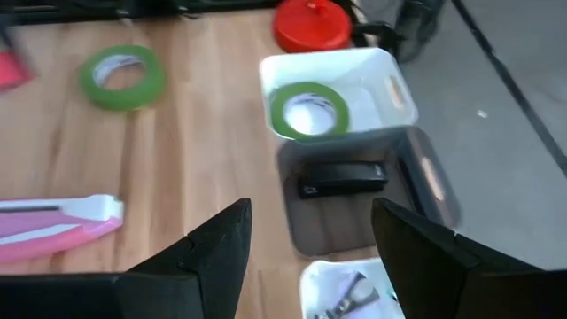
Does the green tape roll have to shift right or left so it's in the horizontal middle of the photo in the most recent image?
right
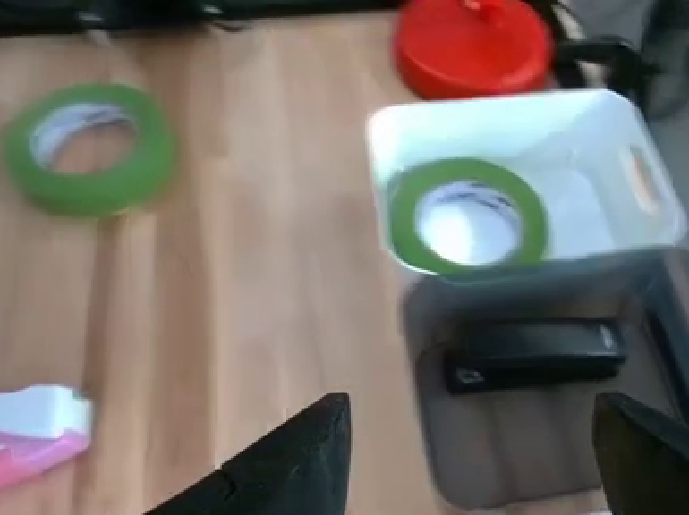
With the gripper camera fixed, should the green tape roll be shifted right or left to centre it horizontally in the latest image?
right
